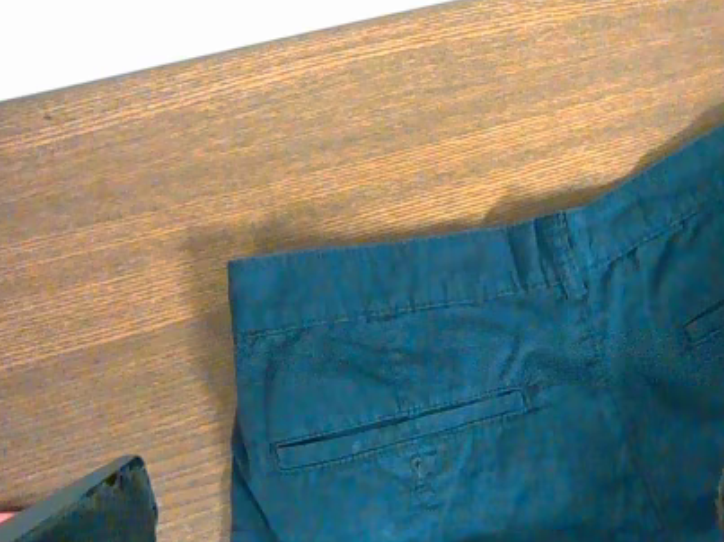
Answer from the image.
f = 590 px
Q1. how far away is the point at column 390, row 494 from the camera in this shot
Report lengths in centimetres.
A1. 31.4

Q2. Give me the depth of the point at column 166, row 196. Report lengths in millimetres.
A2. 350

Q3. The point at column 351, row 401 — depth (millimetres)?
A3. 321

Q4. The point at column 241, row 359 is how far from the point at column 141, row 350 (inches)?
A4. 2.2

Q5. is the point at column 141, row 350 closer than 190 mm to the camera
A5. No.

